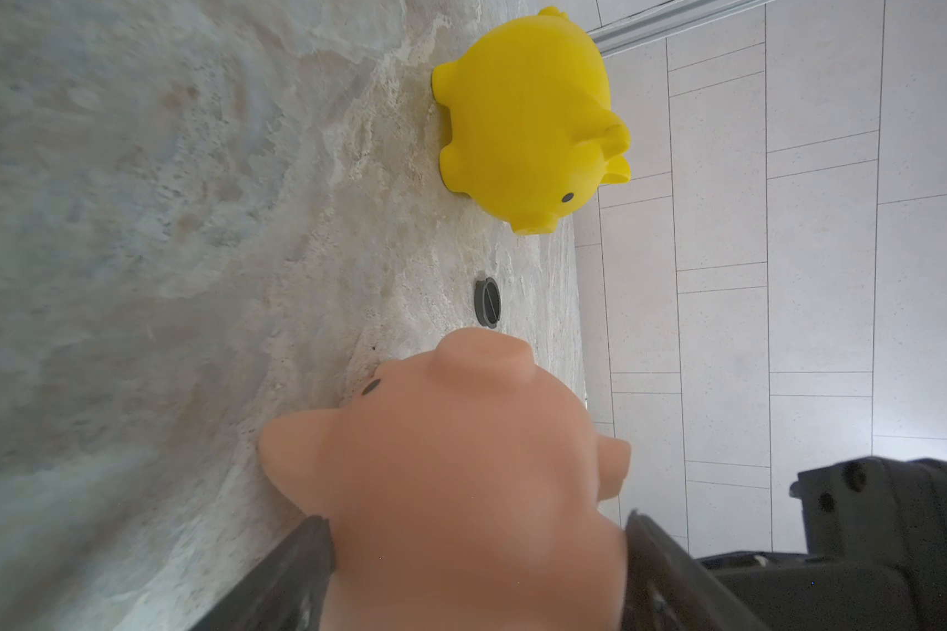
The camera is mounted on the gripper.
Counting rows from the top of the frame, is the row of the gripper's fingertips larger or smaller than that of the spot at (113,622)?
Smaller.

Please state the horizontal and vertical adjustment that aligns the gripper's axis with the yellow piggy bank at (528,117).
Right by 3 cm, up by 9 cm.

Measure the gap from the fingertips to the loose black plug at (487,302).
Roughly 20 cm.

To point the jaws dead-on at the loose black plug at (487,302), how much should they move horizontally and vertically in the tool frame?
Right by 1 cm, down by 3 cm.

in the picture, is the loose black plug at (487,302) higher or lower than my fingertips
Higher.

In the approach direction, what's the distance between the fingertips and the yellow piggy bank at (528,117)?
Roughly 17 cm.

